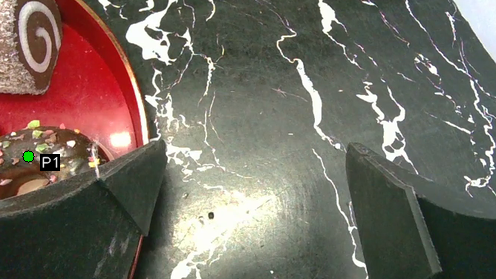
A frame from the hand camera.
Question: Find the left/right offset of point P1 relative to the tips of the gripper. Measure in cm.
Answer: left 9.6 centimeters

